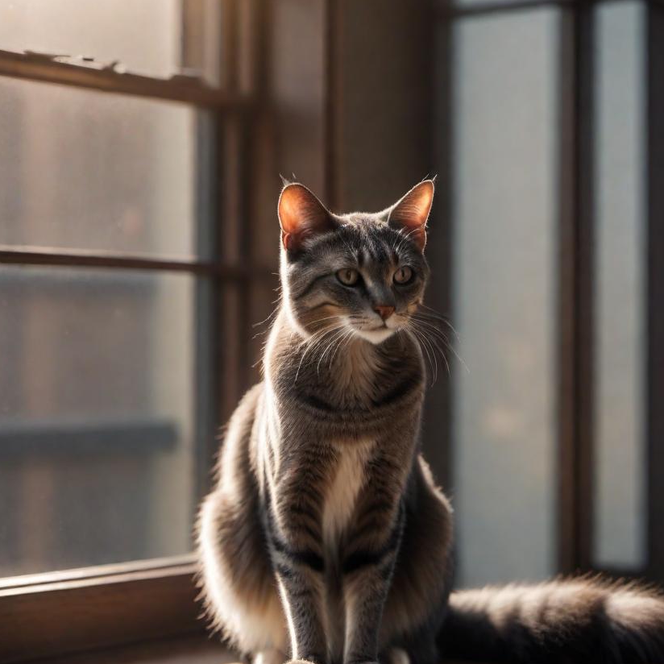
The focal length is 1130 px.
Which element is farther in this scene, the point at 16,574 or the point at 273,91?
the point at 273,91

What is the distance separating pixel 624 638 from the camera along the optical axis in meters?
1.93

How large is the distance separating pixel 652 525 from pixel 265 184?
118 centimetres

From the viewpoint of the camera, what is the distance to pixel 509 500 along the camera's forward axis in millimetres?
2681

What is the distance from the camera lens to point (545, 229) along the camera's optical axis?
2.65m

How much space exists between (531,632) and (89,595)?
83 cm

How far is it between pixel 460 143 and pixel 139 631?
1363 mm

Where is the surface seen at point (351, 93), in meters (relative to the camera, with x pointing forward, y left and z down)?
(2.53, -0.04, -0.53)

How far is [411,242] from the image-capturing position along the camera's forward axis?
1.86 metres

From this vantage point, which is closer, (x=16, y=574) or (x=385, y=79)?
(x=16, y=574)

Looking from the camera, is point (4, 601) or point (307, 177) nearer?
point (4, 601)

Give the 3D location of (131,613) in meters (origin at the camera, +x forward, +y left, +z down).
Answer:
(2.23, 0.39, 0.55)

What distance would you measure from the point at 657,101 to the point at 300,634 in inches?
60.3

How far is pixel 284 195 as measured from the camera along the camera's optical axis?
178 centimetres

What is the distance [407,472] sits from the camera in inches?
72.6

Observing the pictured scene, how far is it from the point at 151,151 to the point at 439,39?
816 mm

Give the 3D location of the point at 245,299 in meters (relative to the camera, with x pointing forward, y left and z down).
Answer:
(2.52, 0.19, -0.07)

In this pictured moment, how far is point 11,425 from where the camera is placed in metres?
2.15

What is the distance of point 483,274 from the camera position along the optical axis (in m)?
2.73

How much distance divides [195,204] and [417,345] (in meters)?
0.80

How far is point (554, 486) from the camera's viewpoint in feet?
8.63
